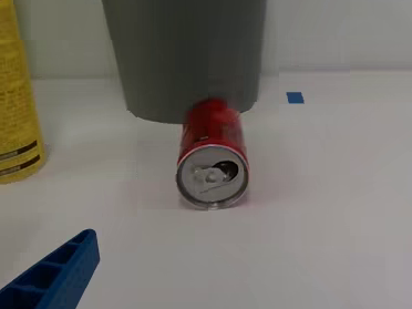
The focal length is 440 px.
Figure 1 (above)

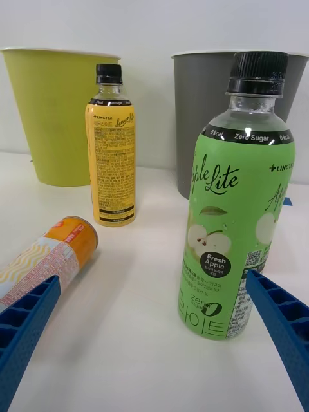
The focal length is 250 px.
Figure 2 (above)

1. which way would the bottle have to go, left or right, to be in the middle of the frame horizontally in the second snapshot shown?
left
